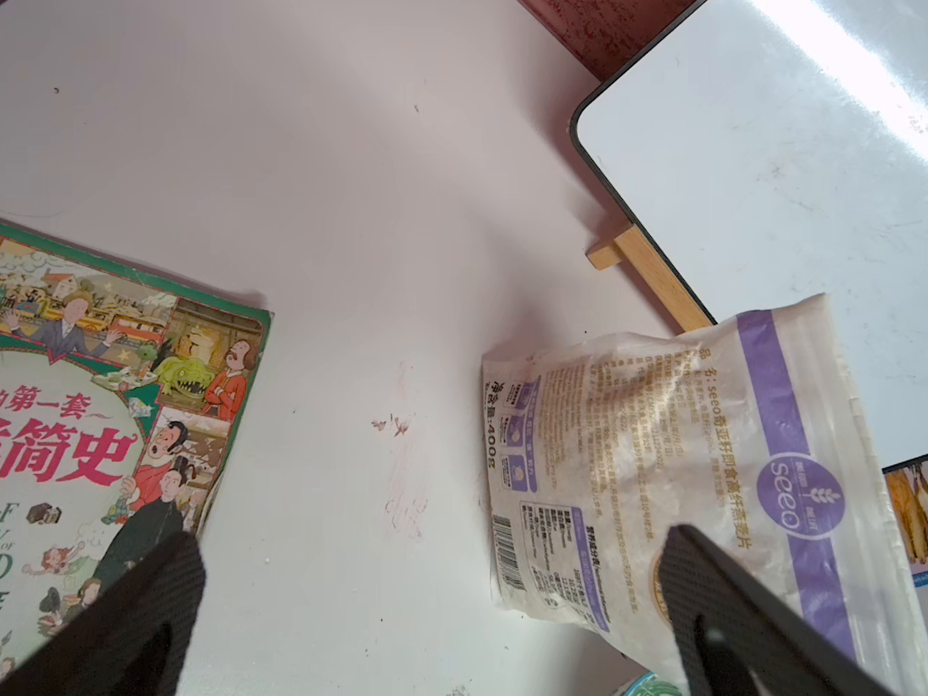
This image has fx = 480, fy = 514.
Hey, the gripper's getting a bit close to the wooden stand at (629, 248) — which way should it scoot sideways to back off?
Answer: left
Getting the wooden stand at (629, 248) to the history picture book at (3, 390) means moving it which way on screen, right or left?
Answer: left
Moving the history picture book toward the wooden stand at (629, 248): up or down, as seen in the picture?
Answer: up
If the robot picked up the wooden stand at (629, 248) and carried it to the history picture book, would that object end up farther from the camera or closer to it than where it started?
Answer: closer
